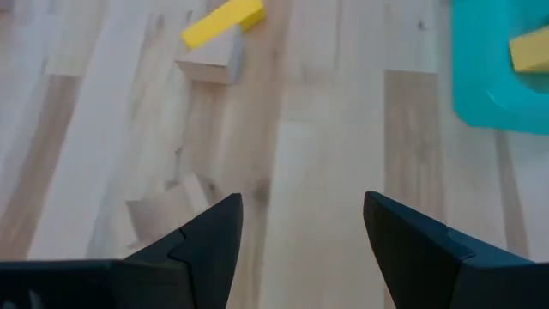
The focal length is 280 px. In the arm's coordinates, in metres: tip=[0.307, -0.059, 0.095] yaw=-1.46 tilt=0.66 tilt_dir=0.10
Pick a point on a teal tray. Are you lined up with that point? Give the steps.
Teal tray: pixel (500, 97)
Spot straight below the gripper: (290, 225)
Offset right in the image ≈ 0.137 m
Offset up in the image ≈ 0.078 m
Image right, in the arm's axes = (cos(yaw), sin(yaw)) = (cos(-1.46), sin(-1.46)) = (0.111, -0.994)
Image up, in the arm's axes = (-sin(yaw), cos(yaw)) = (0.994, 0.111)
Move = offset right × image right + offset up × image up = 0.137 × (0.111, -0.994) + 0.078 × (0.994, 0.111) = (0.093, -0.128) m
New position = tip + move = (0.307, -0.059) + (0.093, -0.128) = (0.400, -0.187) m
Length of the move = √(0.093² + (-0.128)²) = 0.158 m
Lined up (within 0.02 m)? 0.158 ≥ 0.02, so no
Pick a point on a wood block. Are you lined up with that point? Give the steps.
Wood block: pixel (210, 63)
Spot straight below the gripper: (290, 225)
Offset right in the image ≈ -0.062 m
Offset up in the image ≈ 0.118 m
Image right, in the arm's axes = (cos(yaw), sin(yaw)) = (cos(-1.46), sin(-1.46)) = (0.111, -0.994)
Image up, in the arm's axes = (-sin(yaw), cos(yaw)) = (0.994, 0.111)
Move = offset right × image right + offset up × image up = -0.062 × (0.111, -0.994) + 0.118 × (0.994, 0.111) = (0.110, 0.075) m
New position = tip + move = (0.307, -0.059) + (0.110, 0.075) = (0.417, 0.016) m
Length of the move = √(0.110² + 0.075²) = 0.133 m
Lined up (within 0.02 m)? 0.133 ≥ 0.02, so no
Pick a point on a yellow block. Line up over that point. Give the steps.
Yellow block: pixel (528, 46)
Spot straight below the gripper: (290, 225)
Offset right in the image ≈ 0.202 m
Offset up in the image ≈ 0.146 m
Image right, in the arm's axes = (cos(yaw), sin(yaw)) = (cos(-1.46), sin(-1.46)) = (0.111, -0.994)
Image up, in the arm's axes = (-sin(yaw), cos(yaw)) = (0.994, 0.111)
Move = offset right × image right + offset up × image up = 0.202 × (0.111, -0.994) + 0.146 × (0.994, 0.111) = (0.168, -0.185) m
New position = tip + move = (0.307, -0.059) + (0.168, -0.185) = (0.475, -0.244) m
Length of the move = √(0.168² + (-0.185)²) = 0.250 m
Lined up already (within 0.02 m)? 0.250 ≥ 0.02, so no
